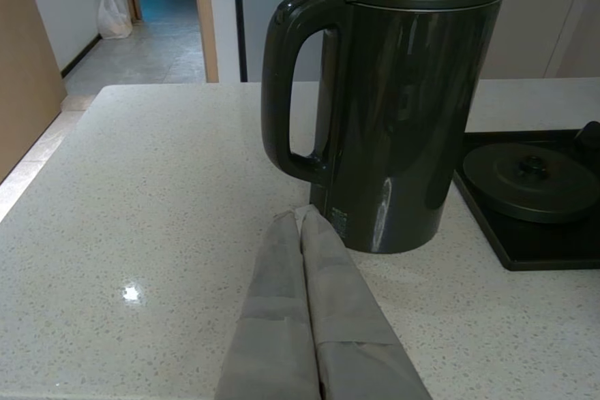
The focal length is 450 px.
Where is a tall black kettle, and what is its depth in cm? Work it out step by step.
Pixel: (393, 122)
Endpoints: (261, 127), (466, 127)
Span in the image = 466 - 261 = 205 px
True span: about 17.2 cm
Depth = focal length * true span / span in the image = 450 * 17.2 / 205 = 37.8 cm
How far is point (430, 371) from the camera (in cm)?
35.0
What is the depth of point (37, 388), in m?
0.356
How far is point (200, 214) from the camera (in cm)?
51.8
